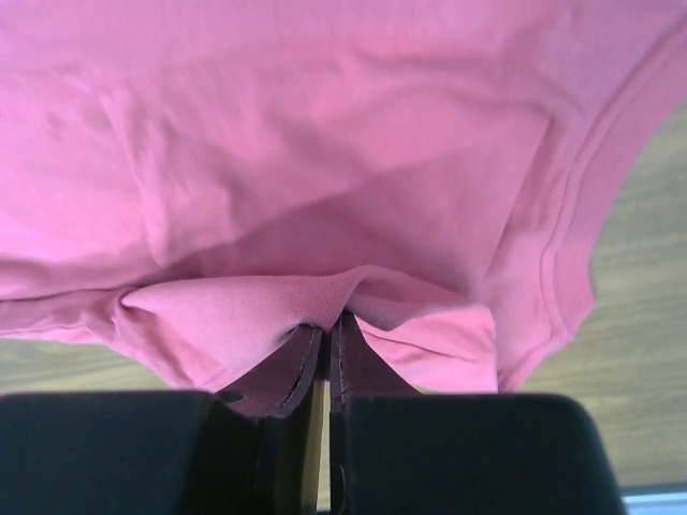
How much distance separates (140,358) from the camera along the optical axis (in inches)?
10.13

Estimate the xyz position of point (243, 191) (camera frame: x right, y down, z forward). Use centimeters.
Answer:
(-5.2, -3.5, 21.4)

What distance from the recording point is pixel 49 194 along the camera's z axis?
0.219m

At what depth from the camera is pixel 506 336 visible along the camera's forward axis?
25.3 cm

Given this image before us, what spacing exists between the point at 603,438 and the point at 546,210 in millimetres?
218

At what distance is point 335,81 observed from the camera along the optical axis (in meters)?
0.184

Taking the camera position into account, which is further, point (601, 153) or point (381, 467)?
point (601, 153)

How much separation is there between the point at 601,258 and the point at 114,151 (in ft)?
0.853

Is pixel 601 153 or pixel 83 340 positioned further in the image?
pixel 83 340

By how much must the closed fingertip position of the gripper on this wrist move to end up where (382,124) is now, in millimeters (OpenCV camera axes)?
(22, -82, 46)

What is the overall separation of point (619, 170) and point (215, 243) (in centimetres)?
20.7

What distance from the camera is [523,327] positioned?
0.251m

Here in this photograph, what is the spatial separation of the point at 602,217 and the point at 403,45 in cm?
13.3

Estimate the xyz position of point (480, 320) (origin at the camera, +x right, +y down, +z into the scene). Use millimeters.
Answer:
(72, 32, 228)

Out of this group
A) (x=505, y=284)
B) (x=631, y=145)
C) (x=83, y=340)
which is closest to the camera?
(x=631, y=145)

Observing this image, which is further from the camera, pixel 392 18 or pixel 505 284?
pixel 505 284

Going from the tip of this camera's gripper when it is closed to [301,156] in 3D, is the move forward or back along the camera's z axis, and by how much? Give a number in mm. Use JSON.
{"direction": "forward", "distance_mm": 55}

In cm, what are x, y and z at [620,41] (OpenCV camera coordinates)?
(11.4, -9.1, 17.4)

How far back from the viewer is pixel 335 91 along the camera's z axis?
0.613 ft

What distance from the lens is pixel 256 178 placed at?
0.211 metres

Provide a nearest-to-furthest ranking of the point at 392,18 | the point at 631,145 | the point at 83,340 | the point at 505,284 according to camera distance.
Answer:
the point at 392,18
the point at 631,145
the point at 505,284
the point at 83,340

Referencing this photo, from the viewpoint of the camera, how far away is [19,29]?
176 mm

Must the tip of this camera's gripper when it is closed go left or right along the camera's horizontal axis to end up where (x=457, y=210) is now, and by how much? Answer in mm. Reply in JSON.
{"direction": "right", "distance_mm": 61}

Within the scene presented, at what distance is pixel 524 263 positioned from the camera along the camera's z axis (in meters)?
0.227

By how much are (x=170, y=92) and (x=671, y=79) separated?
0.721 feet

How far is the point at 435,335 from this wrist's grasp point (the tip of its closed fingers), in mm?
97

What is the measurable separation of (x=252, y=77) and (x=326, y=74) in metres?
0.033
